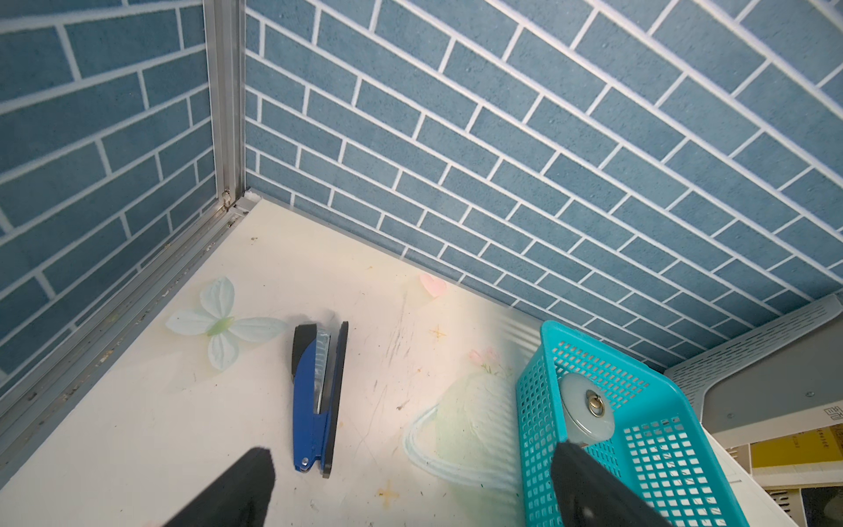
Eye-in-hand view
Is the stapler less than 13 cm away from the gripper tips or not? no
